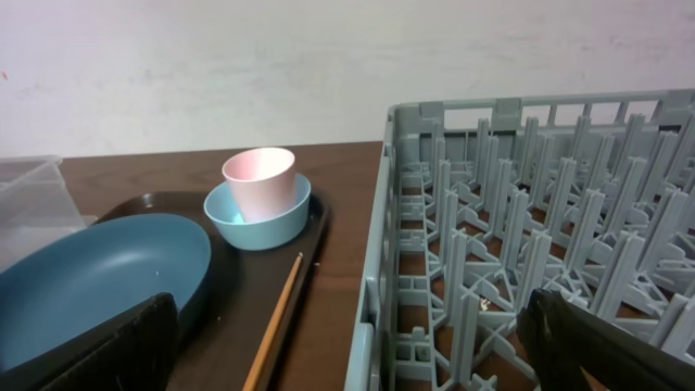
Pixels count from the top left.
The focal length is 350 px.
To get to the pink cup @ <258, 168> in this view, which way must the blue dish @ <136, 256> slide, left or right?
(A) right
(B) left
=> A
Going from the light blue bowl @ <262, 235> to the pink cup @ <258, 168>, what are the camera-frame left/right, up/down and forward/back distances?
(A) left: 1 cm; up: 7 cm; forward: 3 cm
(B) left: 1 cm; down: 7 cm; forward: 3 cm
=> A
Suppose the fingers open to 10 cm. Is the pink cup @ <258, 168> too wide to slip between them?
(A) Yes
(B) No
=> B
For moving the blue dish @ <136, 256> to the pink cup @ <258, 168>, state the direction in the image: up or down.
(A) down
(B) up
=> B
